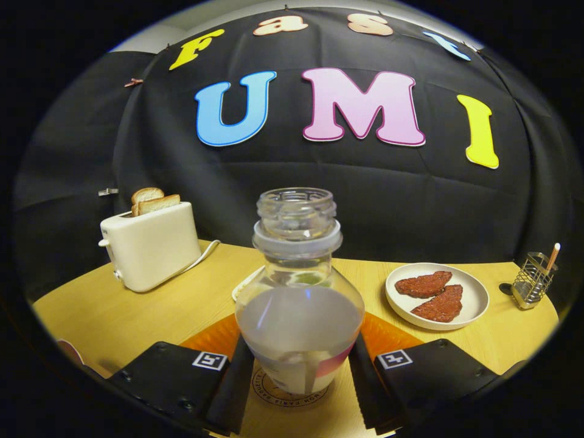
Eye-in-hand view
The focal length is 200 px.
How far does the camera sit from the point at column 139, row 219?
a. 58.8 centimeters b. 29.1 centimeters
b
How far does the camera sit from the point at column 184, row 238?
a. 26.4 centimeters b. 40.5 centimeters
b
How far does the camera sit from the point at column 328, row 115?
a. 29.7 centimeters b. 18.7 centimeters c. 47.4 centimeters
c
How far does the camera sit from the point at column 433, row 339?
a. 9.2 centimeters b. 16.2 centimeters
b
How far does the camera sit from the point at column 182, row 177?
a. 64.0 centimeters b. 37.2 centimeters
a
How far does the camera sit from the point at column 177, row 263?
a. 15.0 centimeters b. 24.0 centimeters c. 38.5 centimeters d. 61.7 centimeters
c
